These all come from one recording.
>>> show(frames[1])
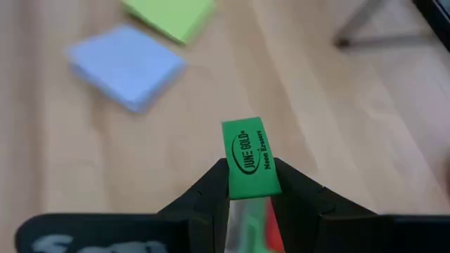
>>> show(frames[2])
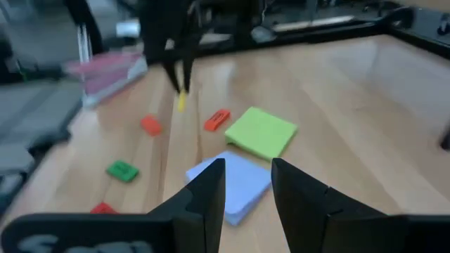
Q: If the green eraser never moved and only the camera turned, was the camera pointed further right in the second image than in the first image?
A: Yes.
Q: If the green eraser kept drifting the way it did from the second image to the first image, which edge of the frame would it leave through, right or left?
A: Right.
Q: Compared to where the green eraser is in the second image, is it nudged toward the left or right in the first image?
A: Right.
